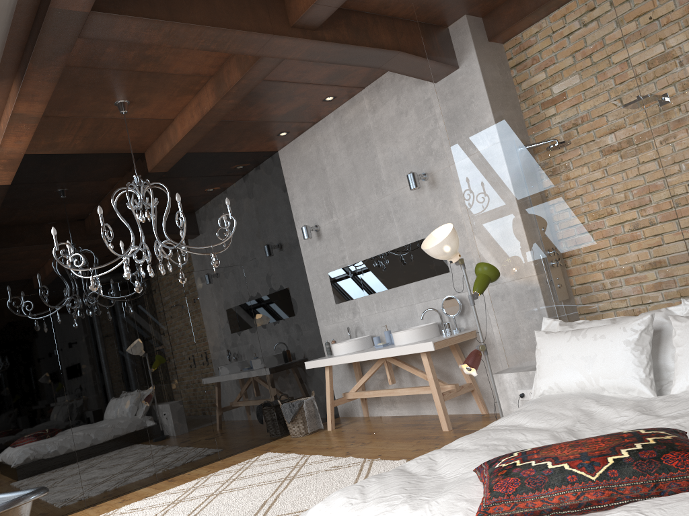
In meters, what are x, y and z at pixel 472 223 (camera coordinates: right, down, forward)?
(0.95, -0.26, 4.43)

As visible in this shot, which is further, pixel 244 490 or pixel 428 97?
pixel 428 97

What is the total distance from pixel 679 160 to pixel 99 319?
5.04 metres

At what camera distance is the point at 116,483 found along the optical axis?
18.2ft

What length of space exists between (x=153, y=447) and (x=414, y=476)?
4025 millimetres

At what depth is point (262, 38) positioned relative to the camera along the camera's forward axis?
13.2 feet

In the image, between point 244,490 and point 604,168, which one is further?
point 244,490

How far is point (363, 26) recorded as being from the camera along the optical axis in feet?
14.9

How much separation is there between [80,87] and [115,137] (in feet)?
3.82

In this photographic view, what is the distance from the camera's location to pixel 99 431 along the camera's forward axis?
5.57 metres

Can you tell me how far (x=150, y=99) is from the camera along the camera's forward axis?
5.19m

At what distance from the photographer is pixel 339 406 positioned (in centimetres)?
713

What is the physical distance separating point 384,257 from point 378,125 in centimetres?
135

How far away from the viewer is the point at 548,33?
3771 mm

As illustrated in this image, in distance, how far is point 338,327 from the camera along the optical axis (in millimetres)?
6945

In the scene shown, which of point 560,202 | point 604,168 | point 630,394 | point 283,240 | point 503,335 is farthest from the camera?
point 283,240

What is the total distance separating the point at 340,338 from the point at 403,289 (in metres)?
1.29

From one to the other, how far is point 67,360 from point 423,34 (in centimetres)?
426

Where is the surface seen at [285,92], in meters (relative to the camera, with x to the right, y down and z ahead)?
(-0.57, -1.59, 5.74)

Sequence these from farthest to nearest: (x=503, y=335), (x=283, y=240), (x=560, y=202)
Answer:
(x=283, y=240) > (x=503, y=335) > (x=560, y=202)

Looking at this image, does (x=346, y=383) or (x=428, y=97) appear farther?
(x=346, y=383)

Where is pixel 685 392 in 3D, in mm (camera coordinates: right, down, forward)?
(1579, 622, 2765)

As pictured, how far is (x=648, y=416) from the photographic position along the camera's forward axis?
2.59 m
